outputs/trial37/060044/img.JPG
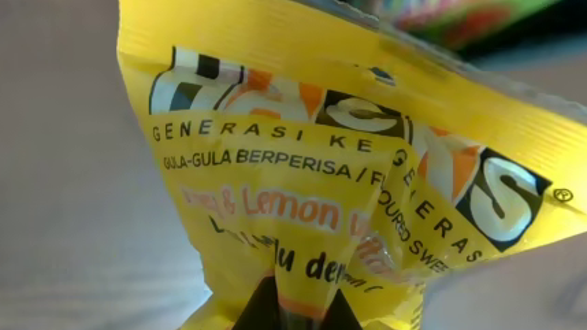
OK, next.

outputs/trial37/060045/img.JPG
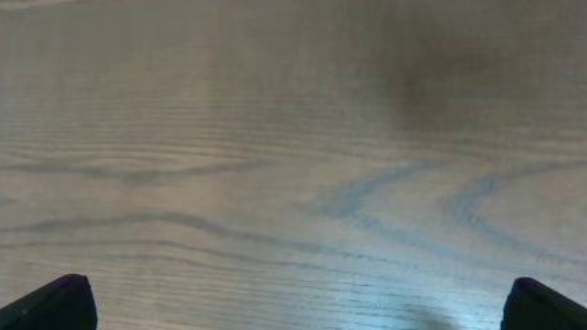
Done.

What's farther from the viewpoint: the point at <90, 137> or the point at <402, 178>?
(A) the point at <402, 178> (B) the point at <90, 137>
B
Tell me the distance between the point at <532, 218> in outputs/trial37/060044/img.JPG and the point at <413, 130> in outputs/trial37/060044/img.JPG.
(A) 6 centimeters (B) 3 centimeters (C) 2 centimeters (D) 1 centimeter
B
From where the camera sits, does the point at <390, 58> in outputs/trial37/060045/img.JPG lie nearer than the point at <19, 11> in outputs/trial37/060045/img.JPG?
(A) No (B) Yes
B
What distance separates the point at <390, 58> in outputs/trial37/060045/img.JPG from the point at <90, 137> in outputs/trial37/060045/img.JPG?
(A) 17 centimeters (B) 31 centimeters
B
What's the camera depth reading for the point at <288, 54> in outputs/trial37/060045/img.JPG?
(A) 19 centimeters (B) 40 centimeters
B
